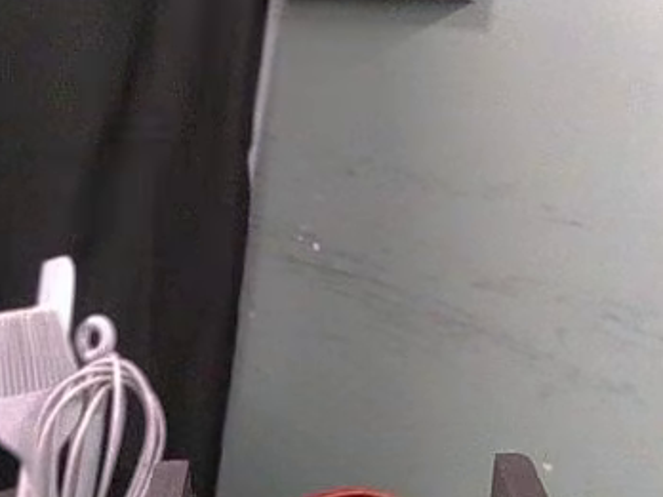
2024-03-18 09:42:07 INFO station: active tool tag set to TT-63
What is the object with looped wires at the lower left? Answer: a whisk
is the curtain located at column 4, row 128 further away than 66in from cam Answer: Nope.
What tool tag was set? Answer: TT-63
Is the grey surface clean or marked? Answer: marked with dark smudges
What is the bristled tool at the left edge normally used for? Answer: brushing or basting food
